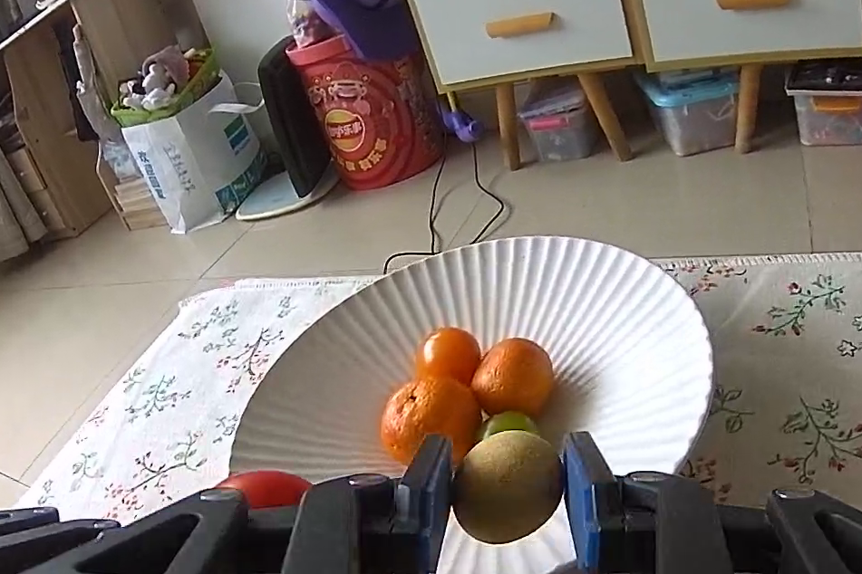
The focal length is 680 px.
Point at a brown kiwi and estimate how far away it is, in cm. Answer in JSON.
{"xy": [509, 487], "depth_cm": 13.1}
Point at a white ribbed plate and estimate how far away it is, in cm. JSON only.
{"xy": [603, 311], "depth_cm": 30.8}
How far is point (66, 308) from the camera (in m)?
1.475
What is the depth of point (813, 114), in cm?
105.1
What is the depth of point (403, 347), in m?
0.339
